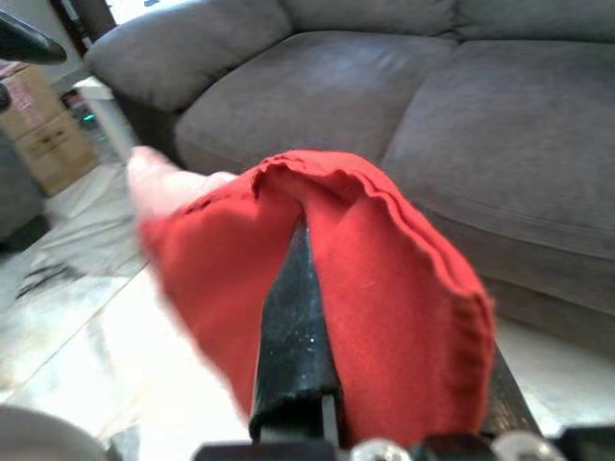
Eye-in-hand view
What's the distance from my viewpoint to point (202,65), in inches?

approximately 34.7in

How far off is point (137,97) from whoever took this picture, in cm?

approximately 84.5cm

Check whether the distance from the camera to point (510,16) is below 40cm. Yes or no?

no

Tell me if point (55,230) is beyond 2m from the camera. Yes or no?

no

